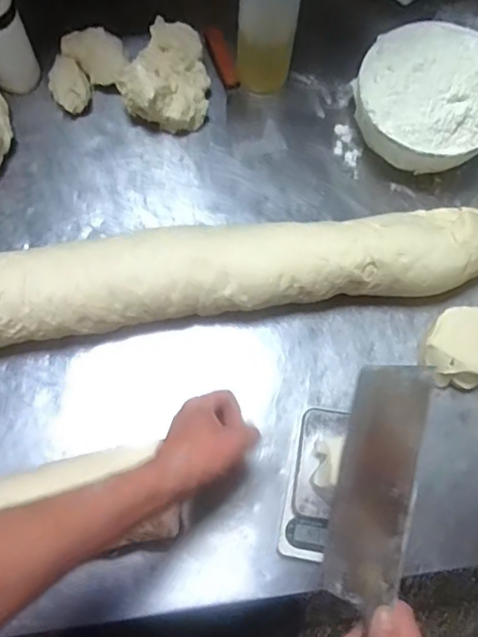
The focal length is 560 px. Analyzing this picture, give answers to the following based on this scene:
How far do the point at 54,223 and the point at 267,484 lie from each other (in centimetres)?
44.3

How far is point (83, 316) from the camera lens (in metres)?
0.644

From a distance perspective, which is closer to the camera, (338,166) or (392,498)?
(392,498)

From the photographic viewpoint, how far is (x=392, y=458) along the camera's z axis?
1.535 ft

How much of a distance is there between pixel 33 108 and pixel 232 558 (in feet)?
2.220

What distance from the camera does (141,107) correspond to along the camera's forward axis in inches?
30.40

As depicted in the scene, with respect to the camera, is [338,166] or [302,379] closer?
[302,379]

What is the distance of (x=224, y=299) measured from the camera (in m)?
0.665

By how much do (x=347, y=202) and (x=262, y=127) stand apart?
165 millimetres

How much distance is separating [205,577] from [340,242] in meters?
0.418

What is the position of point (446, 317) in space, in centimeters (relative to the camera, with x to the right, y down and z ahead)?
(24.8, 0.2, 68.1)

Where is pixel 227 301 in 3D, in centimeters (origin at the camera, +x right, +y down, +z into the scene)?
(-1.4, -1.8, 66.6)

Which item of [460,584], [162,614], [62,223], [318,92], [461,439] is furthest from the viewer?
[460,584]

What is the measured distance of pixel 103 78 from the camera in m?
0.823

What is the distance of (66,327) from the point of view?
2.132 ft

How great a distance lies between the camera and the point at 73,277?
64.3 cm

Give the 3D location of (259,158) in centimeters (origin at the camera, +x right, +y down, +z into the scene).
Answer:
(2.7, -21.3, 80.1)

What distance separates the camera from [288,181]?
788 millimetres

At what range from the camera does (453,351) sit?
0.661 meters

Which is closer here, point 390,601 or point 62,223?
point 390,601

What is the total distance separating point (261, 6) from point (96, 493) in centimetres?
59.5

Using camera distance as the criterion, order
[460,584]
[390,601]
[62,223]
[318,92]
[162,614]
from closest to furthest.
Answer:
[390,601], [162,614], [62,223], [318,92], [460,584]

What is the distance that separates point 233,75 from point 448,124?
309 millimetres
